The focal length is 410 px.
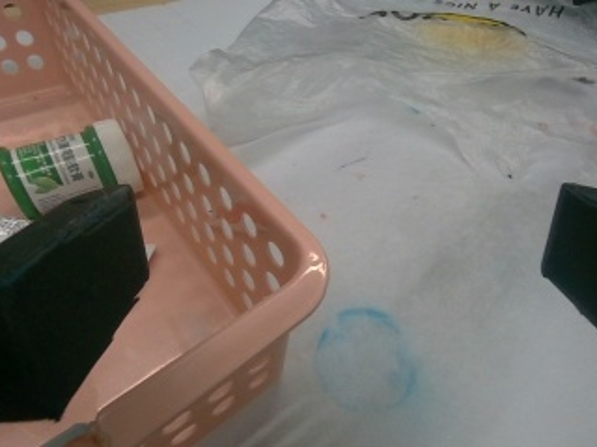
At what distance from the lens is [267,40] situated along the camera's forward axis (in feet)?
1.170

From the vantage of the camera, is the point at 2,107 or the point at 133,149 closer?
the point at 133,149

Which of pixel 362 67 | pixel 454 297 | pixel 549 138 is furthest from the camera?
pixel 362 67

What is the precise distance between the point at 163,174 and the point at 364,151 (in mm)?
139

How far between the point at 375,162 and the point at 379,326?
121 mm

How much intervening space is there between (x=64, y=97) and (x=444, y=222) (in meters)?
0.269

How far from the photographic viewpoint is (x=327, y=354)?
0.182m

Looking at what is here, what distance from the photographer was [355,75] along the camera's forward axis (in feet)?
1.119

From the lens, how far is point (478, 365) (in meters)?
0.182

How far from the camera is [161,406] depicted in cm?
8.7

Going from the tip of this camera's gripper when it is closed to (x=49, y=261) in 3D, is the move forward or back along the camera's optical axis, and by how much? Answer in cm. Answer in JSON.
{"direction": "back", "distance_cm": 4.6}

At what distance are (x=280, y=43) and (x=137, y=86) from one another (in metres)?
0.214

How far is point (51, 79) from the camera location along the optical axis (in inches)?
11.40

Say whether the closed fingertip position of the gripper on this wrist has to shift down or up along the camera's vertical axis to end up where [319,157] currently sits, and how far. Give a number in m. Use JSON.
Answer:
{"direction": "up", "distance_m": 0.040}

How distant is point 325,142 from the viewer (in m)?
0.281

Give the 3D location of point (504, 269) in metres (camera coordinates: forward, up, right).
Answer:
(0.219, -0.026, 0.116)

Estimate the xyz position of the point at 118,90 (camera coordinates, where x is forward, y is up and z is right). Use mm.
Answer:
(199, 64, -86)

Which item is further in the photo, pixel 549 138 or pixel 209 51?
pixel 209 51

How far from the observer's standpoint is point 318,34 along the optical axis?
1.203 ft

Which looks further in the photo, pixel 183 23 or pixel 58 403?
pixel 183 23

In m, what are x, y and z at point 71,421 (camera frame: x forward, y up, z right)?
(0.158, -0.075, -0.086)

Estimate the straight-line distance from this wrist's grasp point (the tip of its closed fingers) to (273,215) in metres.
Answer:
0.025

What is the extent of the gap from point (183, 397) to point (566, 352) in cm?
18.7

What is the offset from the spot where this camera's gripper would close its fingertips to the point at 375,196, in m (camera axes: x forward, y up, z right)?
(0.143, 0.012, 0.037)

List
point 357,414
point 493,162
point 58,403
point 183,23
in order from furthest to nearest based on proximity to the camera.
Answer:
point 183,23 > point 493,162 > point 357,414 > point 58,403

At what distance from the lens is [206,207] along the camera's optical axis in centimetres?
16.5

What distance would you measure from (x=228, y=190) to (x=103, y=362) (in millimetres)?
96
